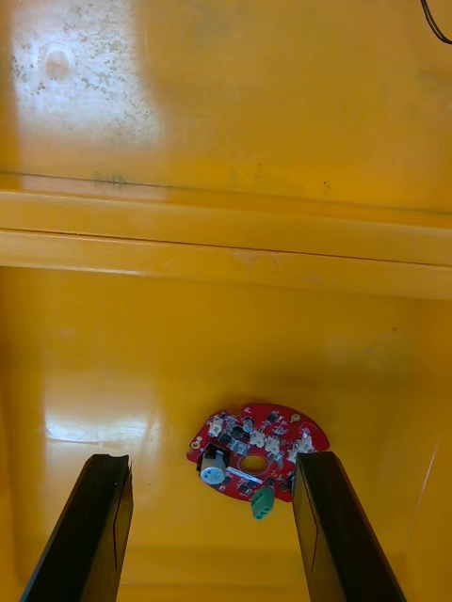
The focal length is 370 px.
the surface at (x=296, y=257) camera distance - 6.0 inches.
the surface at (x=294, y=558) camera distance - 11.4 inches.
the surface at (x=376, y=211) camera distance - 8.2 inches.
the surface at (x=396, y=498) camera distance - 10.8 inches.
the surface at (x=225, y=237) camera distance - 5.9 inches.
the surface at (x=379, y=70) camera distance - 7.4 inches.
